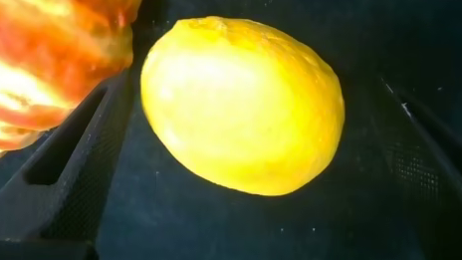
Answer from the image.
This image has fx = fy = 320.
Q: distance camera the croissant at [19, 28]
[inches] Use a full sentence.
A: The range from the camera to the croissant at [19, 28] is 4.1 inches.
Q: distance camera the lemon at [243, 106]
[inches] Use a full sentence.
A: The range from the camera to the lemon at [243, 106] is 4.1 inches.
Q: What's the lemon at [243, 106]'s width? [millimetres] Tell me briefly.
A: The lemon at [243, 106] measures 74 millimetres across.
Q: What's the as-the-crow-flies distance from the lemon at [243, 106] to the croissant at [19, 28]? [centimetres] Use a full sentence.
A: The actual distance between the lemon at [243, 106] and the croissant at [19, 28] is close to 7.6 centimetres.
